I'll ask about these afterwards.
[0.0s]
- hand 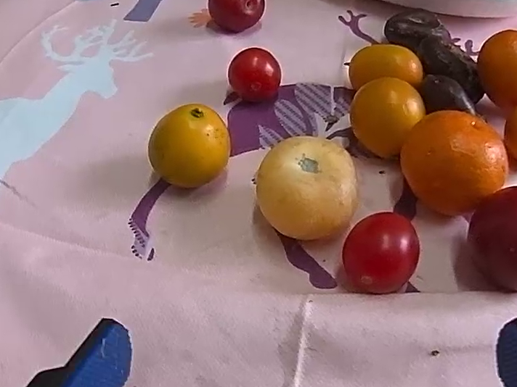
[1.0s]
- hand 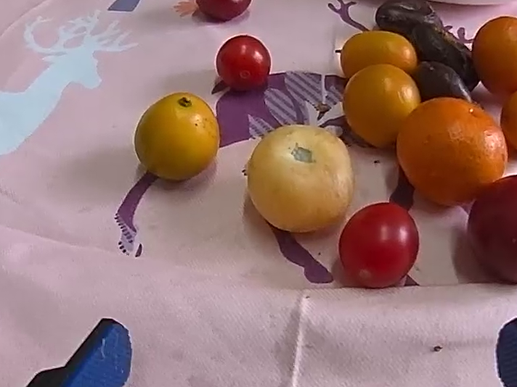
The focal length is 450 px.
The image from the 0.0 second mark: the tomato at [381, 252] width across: 2.9 centimetres.
